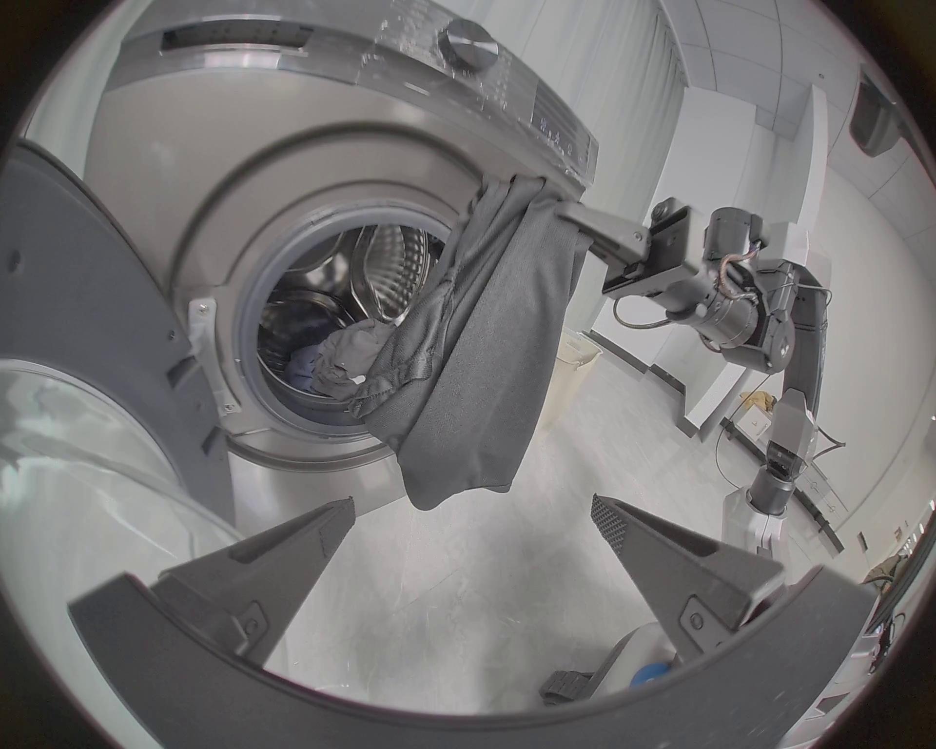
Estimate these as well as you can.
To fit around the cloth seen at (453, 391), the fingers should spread twelve centimetres.
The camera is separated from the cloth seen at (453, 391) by eighteen centimetres.
